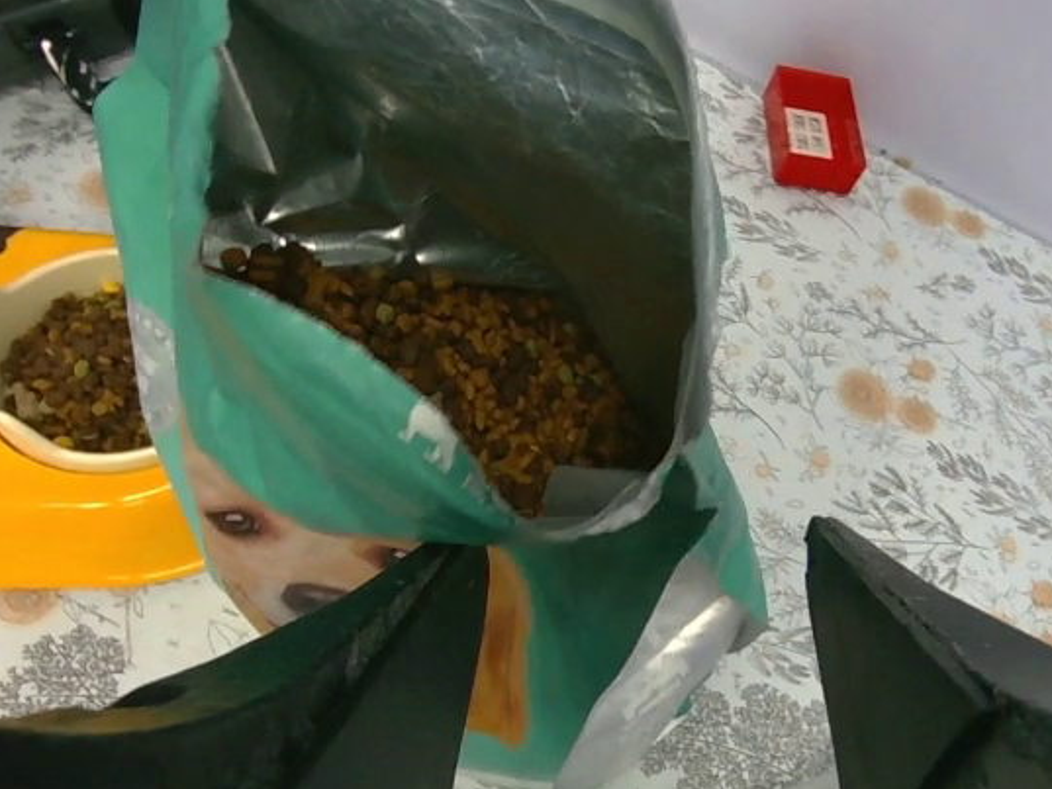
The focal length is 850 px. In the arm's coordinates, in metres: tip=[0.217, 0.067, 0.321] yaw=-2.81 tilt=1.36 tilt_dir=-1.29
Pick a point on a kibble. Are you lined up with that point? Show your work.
Kibble: at (67, 369)
Going straight down, the gripper lands at: (504, 754)
Error right in the image ≈ -0.230 m
Error up in the image ≈ 0.165 m
Image right, in the arm's axes = (cos(yaw), sin(yaw)) = (cos(-2.81), sin(-2.81)) = (-0.946, -0.326)
Image up, in the arm's axes = (-sin(yaw), cos(yaw)) = (0.326, -0.946)
Move = error right * image right + error up * image up = -0.230 * (-0.946, -0.326) + 0.165 * (0.326, -0.946) = (0.271, -0.081) m
Goal = tip + move = (0.217, 0.067) + (0.271, -0.081) = (0.488, -0.014) m
Length of the move = sqrt(0.271^2 + (-0.081)^2) = 0.283 m
Lined up (within 0.02 m)? 0.283 >= 0.02, so no
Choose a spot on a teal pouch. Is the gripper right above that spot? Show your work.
Teal pouch: at (418, 110)
Going straight down, the gripper lands at: (504, 754)
Error right in the image ≈ -0.052 m
Error up in the image ≈ 0.107 m
Image right, in the arm's axes = (cos(yaw), sin(yaw)) = (cos(-2.81), sin(-2.81)) = (-0.946, -0.326)
Image up, in the arm's axes = (-sin(yaw), cos(yaw)) = (0.326, -0.946)
Move = error right * image right + error up * image up = -0.052 * (-0.946, -0.326) + 0.107 * (0.326, -0.946) = (0.084, -0.084) m
Goal = tip + move = (0.217, 0.067) + (0.084, -0.084) = (0.301, -0.017) m
Length of the move = sqrt(0.084^2 + (-0.084)^2) = 0.119 m
Lined up (within 0.02 m)? 0.119 >= 0.02, so no
